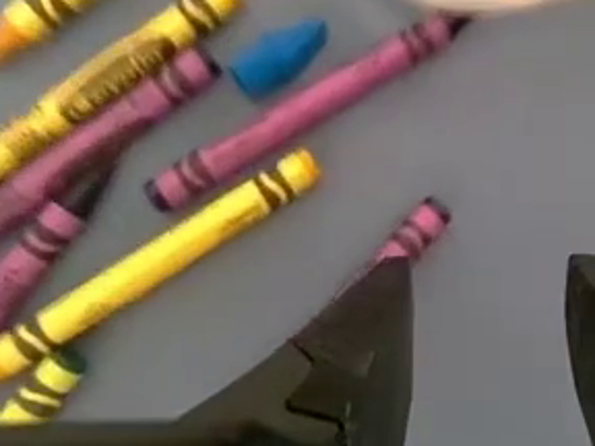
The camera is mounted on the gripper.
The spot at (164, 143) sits 165 mm from the camera.
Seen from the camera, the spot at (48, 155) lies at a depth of 161 mm.
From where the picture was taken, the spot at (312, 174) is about 157 mm away.
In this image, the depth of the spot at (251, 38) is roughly 164 mm.
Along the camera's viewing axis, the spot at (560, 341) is 159 mm out.
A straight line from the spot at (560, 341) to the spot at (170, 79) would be 112 mm long.
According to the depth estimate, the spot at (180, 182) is 158 mm from the camera.
